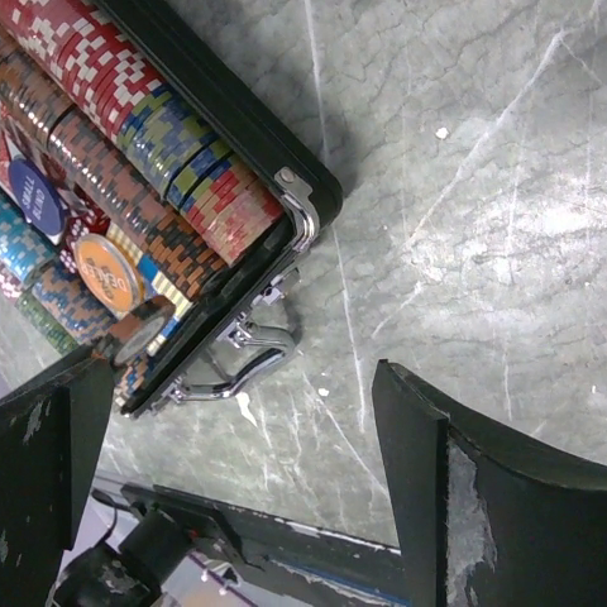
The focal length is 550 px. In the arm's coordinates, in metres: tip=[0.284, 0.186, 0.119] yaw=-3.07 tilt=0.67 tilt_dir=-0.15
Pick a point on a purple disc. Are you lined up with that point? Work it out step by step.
Purple disc: pixel (36, 195)
Spot straight below the gripper: (421, 202)
Offset right in the picture: about -0.208 m
Offset up in the picture: about -0.051 m
Picture right, in the arm's axes = (cos(yaw), sin(yaw)) = (cos(-3.07), sin(-3.07)) = (-0.997, -0.072)
Picture up, in the arm's axes = (-sin(yaw), cos(yaw)) = (0.072, -0.997)
Move = offset right * picture right + offset up * picture up = -0.208 * (-0.997, -0.072) + (-0.051) * (0.072, -0.997) = (0.204, 0.066) m
New position = tip + move = (0.284, 0.186) + (0.204, 0.066) = (0.488, 0.252) m
Distance to move = sqrt(0.204^2 + 0.066^2) = 0.214 m
Lined up (within 0.02 m)? 0.214 >= 0.02, so no
